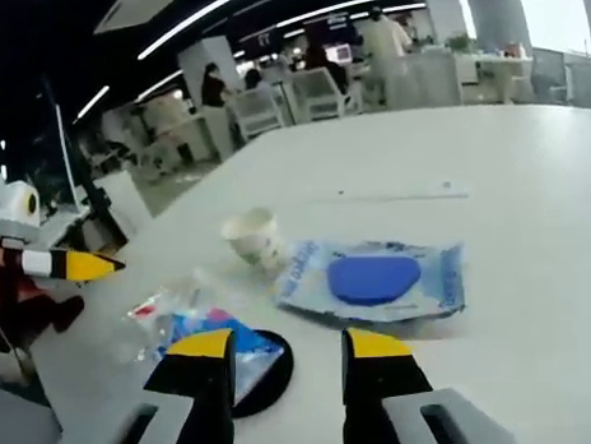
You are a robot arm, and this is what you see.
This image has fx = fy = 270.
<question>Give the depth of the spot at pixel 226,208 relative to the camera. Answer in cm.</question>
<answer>59.6 cm</answer>
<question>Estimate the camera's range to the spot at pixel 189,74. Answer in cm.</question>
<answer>457.6 cm</answer>
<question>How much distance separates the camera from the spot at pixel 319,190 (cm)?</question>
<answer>53.6 cm</answer>
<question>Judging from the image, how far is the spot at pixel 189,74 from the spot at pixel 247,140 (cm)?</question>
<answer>304.2 cm</answer>
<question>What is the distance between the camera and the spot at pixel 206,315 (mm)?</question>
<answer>308 mm</answer>
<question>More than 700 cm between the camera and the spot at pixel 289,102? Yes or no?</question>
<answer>no</answer>
